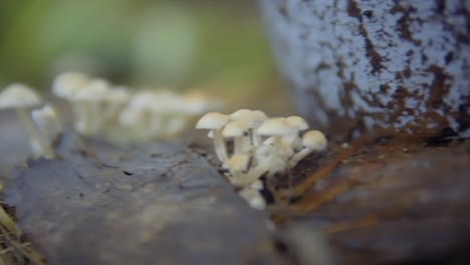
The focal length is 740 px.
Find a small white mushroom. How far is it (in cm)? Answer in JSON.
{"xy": [89, 105], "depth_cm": 27.6}
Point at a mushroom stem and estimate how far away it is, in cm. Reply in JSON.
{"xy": [34, 136], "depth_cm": 25.7}
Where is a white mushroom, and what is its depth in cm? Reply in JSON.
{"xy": [47, 128], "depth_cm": 26.1}
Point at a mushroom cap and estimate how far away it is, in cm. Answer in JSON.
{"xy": [276, 127], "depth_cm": 19.9}
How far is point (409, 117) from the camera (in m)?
0.223
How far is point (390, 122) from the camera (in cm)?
22.8
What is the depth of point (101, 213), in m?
0.203
